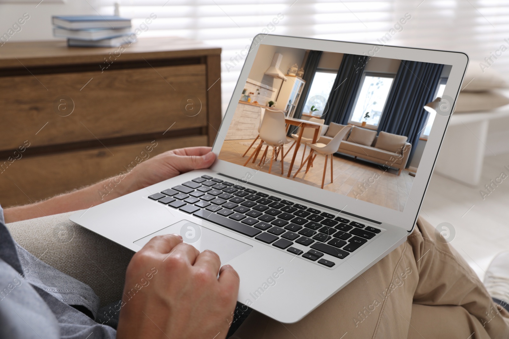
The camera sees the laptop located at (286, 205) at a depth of 24.6 inches.
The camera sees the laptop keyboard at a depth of 23.2 inches.
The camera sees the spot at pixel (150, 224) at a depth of 22.7 inches.
